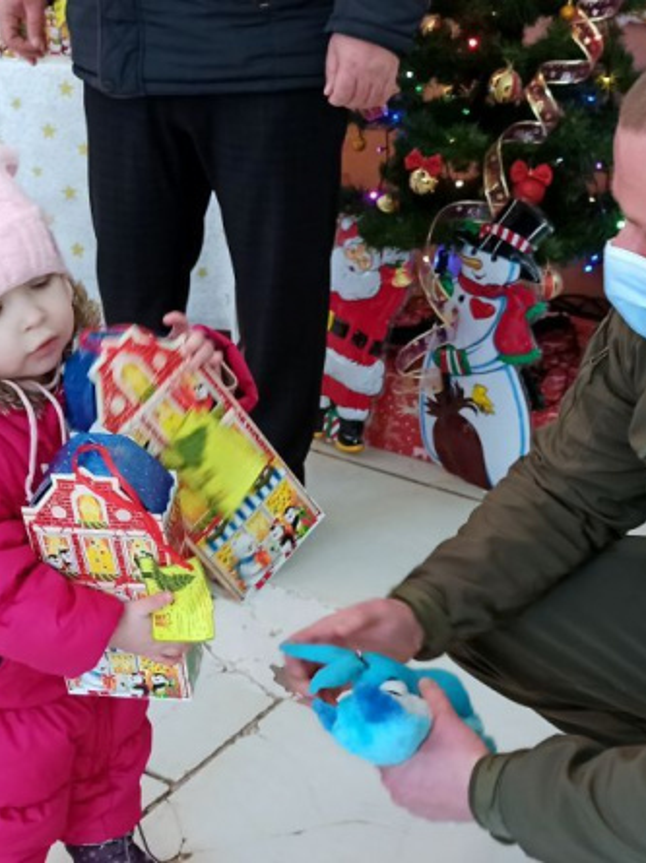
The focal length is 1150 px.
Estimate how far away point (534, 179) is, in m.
2.250
